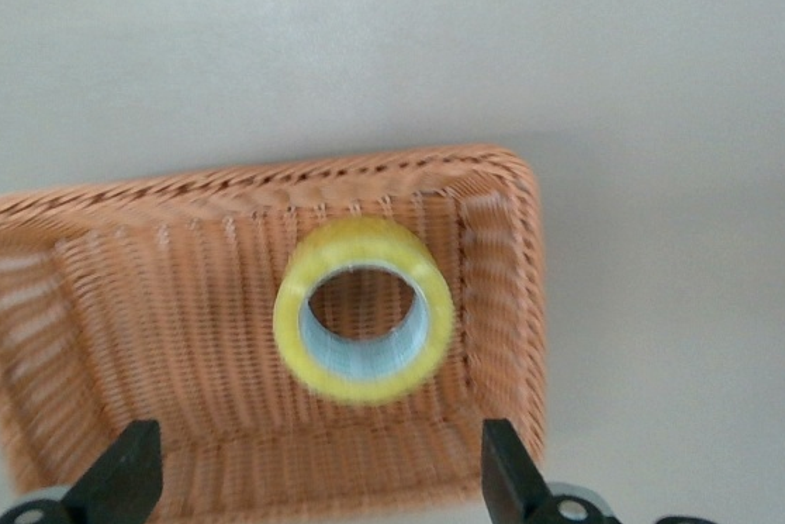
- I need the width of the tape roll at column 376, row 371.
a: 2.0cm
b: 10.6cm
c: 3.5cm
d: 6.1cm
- b: 10.6cm
